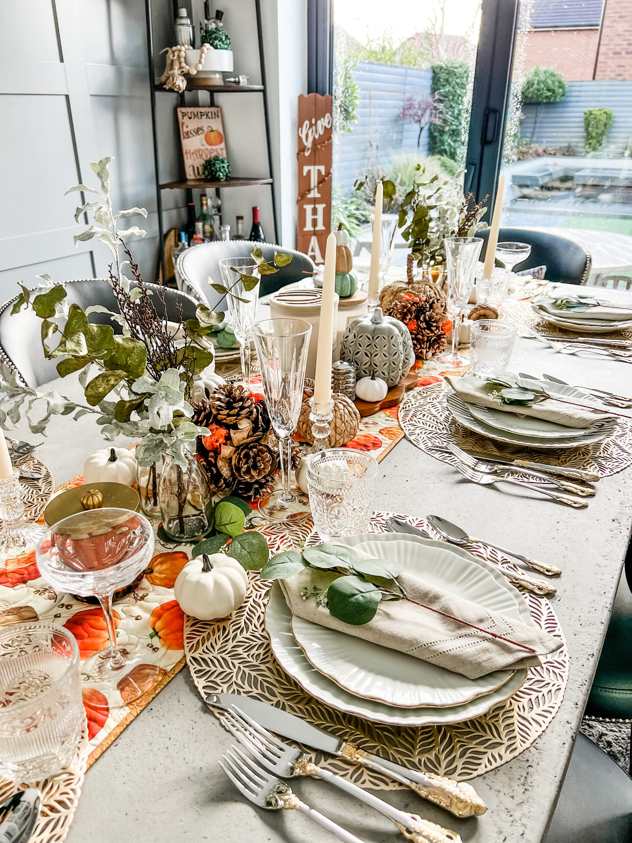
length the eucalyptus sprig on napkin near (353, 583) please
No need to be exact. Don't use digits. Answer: twenty-seven centimetres
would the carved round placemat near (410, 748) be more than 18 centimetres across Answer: yes
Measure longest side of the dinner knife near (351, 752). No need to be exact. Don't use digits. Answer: twenty-four centimetres
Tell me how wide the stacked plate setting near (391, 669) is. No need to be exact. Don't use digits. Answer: twenty-three centimetres
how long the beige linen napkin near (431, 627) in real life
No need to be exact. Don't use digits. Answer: twenty-five centimetres
